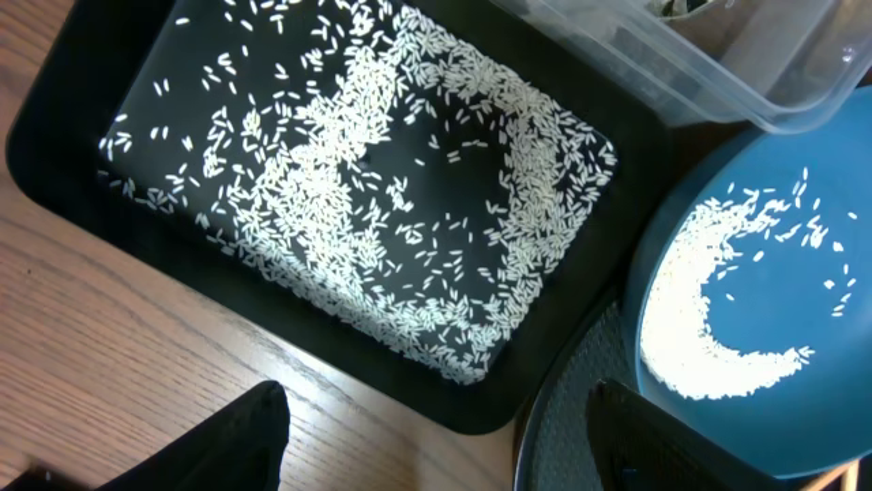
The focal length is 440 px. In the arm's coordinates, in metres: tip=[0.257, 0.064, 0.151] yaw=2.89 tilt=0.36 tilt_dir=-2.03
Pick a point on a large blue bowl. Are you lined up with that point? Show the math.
Large blue bowl: at (795, 428)
Spot straight below the gripper: (417, 275)
Gap right in the image ≈ 0.232 m
Gap up in the image ≈ -0.094 m
Image right, in the arm's axes = (cos(yaw), sin(yaw)) = (cos(2.89), sin(2.89)) = (-0.969, 0.249)
Image up, in the arm's axes = (-sin(yaw), cos(yaw)) = (-0.249, -0.969)
Move = gap right × image right + gap up × image up = 0.232 × (-0.969, 0.249) + (-0.094) × (-0.249, -0.969) = (-0.201, 0.149) m
New position = tip + move = (0.257, 0.064) + (-0.201, 0.149) = (0.056, 0.213) m
Length of the move = √((-0.201)² + 0.149²) = 0.250 m
Lined up (within 0.02 m)? 0.250 ≥ 0.02, so no
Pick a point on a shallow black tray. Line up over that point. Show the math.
Shallow black tray: at (111, 32)
Spot straight below the gripper: (417, 275)
Gap right in the image ≈ -0.149 m
Gap up in the image ≈ 0.122 m
Image right, in the arm's axes = (cos(yaw), sin(yaw)) = (cos(2.89), sin(2.89)) = (-0.969, 0.249)
Image up, in the arm's axes = (-sin(yaw), cos(yaw)) = (-0.249, -0.969)
Move = gap right × image right + gap up × image up = -0.149 × (-0.969, 0.249) + 0.122 × (-0.249, -0.969) = (0.114, -0.155) m
New position = tip + move = (0.257, 0.064) + (0.114, -0.155) = (0.371, -0.091) m
Length of the move = √(0.114² + (-0.155)²) = 0.192 m
Lined up before the move (within 0.02 m)? 0.192 ≥ 0.02, so no
